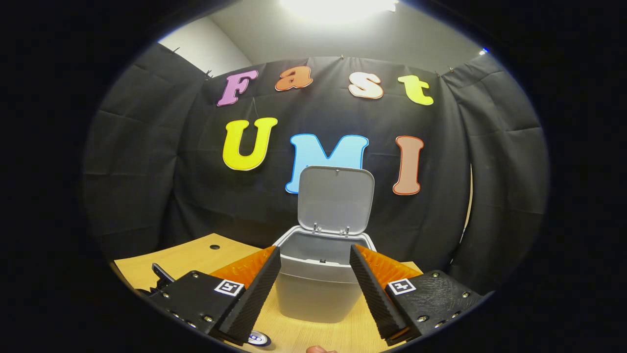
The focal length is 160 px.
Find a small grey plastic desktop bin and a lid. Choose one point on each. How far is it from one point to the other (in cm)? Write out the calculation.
Small grey plastic desktop bin: pixel (334, 209), depth ≈ 40.3 cm
Lid: pixel (336, 188), depth ≈ 39.3 cm
Difference across the image ≈ 6.4 cm
Depth difference = 40.3 - 39.3 = 1.0 cm
Total distance = √(difference across the image² + depth difference²) = √(6.4² + 1.0²) = 6.5 cm
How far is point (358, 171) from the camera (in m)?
0.375
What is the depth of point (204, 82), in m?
0.765
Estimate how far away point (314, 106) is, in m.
0.686
